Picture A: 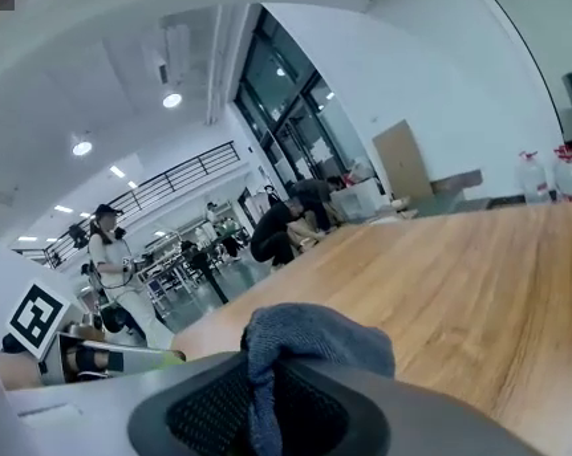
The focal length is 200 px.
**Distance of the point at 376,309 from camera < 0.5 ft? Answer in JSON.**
{"result": false}

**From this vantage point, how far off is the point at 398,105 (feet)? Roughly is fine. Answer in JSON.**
{"result_ft": 7}

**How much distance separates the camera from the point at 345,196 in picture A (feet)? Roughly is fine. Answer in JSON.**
{"result_ft": 10}

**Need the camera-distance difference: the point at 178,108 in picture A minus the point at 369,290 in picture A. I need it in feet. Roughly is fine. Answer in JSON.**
{"result_ft": 16}

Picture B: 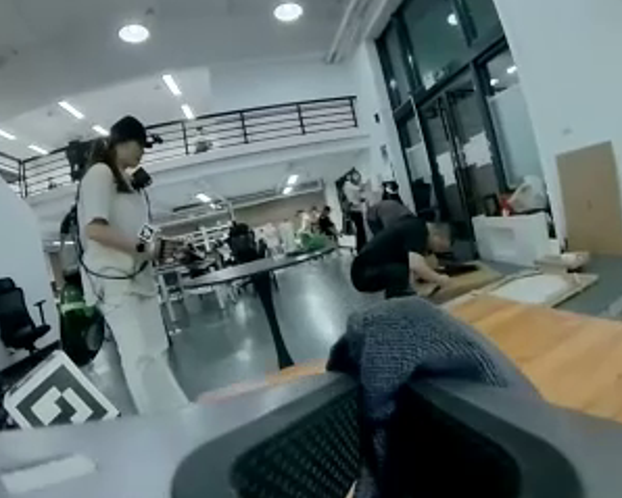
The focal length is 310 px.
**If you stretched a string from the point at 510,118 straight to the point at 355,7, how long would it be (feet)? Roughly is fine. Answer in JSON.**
{"result_ft": 13}

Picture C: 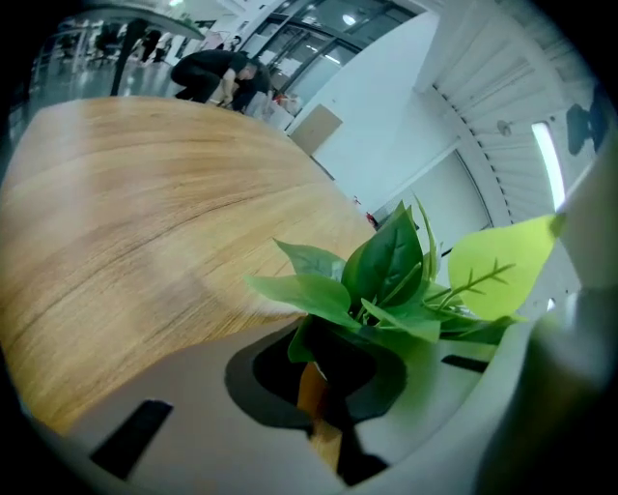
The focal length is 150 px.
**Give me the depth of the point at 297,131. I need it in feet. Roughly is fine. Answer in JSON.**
{"result_ft": 8}

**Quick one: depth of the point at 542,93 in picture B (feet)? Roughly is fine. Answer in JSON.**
{"result_ft": 8}

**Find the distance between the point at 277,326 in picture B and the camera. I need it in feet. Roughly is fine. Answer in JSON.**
{"result_ft": 6}

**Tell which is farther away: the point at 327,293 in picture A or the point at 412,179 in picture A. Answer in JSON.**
{"result": "point at 412,179 in picture A"}

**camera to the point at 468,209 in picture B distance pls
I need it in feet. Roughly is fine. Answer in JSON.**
{"result_ft": 14}

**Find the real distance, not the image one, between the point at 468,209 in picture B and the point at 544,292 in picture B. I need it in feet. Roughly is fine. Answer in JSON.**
{"result_ft": 9}

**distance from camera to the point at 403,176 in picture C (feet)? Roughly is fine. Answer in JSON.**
{"result_ft": 7}

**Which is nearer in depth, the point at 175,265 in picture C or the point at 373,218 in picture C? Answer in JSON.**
{"result": "point at 175,265 in picture C"}

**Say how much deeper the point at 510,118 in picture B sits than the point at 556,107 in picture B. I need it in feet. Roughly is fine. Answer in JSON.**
{"result_ft": 3}

